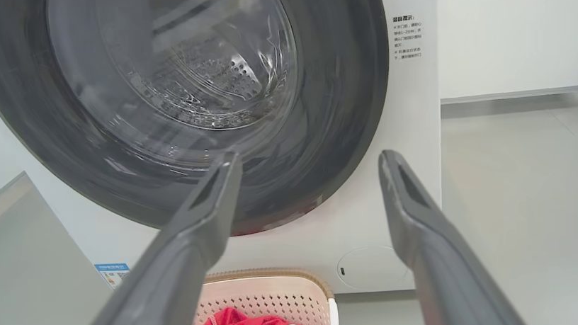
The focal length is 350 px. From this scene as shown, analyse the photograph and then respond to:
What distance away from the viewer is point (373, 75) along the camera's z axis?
14.52 inches

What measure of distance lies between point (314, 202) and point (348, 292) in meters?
0.23

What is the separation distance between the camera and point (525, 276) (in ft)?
1.89

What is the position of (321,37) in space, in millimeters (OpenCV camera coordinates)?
(34, -134, 368)

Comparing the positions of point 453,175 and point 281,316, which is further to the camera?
point 453,175

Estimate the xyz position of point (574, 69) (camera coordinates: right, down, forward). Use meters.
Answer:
(0.799, -0.263, 0.890)

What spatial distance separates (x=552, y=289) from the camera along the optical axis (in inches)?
21.46

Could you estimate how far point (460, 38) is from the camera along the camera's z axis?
2.980 feet

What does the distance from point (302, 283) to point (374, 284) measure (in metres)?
0.15

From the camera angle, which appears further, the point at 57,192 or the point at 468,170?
the point at 468,170

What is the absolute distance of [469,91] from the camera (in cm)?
98.2

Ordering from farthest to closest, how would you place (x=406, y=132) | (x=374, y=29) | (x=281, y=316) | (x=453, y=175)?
1. (x=453, y=175)
2. (x=281, y=316)
3. (x=406, y=132)
4. (x=374, y=29)

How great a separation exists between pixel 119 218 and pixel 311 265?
12.25 inches

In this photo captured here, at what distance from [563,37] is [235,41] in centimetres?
93.0

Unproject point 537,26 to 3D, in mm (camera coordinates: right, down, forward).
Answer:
(661, -363, 852)

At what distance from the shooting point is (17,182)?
4.165 feet

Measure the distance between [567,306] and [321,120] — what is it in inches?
19.82

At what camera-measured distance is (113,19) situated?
43.6 cm

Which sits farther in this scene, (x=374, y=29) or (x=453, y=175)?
(x=453, y=175)

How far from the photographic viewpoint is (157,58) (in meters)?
0.47

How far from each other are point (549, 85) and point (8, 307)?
151.5 cm

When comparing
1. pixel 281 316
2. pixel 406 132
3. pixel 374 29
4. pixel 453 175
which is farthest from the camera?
pixel 453 175

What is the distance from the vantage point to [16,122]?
481mm
